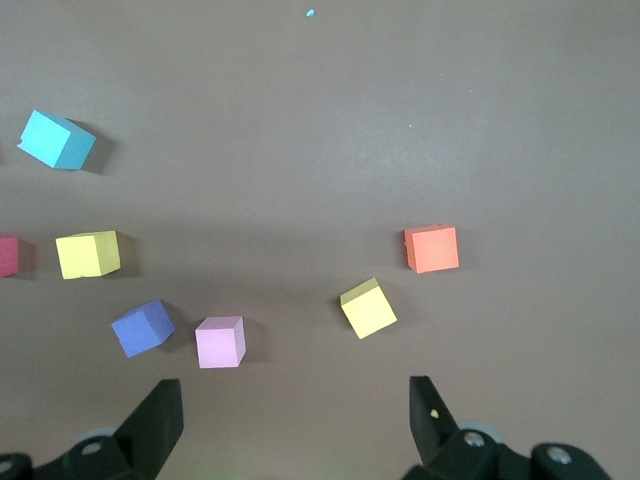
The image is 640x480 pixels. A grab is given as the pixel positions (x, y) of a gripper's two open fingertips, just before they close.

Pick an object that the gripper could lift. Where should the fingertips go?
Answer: [[55, 109], [64, 172]]

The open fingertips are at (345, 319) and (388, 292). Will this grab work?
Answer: Yes

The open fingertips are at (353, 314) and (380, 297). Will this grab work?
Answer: No

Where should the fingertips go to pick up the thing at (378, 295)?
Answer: [[343, 319], [391, 293]]

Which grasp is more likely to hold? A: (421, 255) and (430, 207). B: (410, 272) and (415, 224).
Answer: B

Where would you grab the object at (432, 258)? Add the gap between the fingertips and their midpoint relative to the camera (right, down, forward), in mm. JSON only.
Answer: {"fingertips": [[423, 218], [439, 273]], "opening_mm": 89, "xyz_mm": [164, 7, 582]}

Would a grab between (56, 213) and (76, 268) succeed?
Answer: No

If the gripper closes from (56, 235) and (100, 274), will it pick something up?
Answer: No

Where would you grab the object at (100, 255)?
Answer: [[77, 226], [105, 279]]

